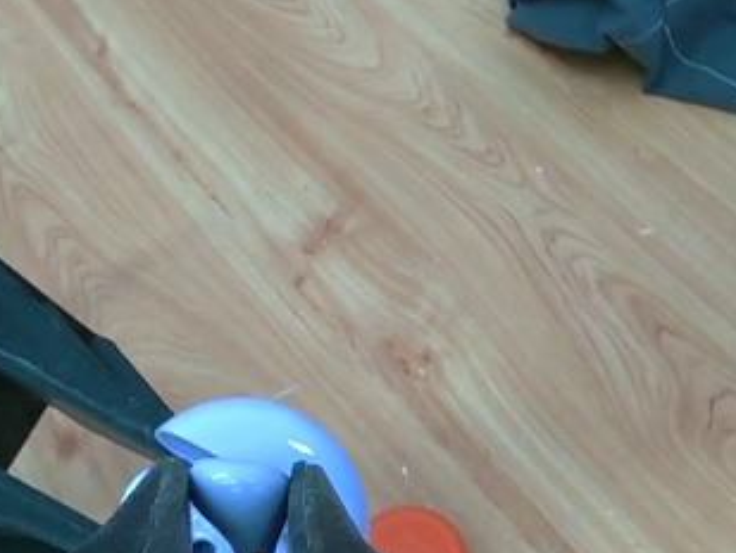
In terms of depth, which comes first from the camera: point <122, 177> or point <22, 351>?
point <22, 351>
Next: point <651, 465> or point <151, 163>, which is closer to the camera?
point <651, 465>
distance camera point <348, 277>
approx. 47.4 centimeters
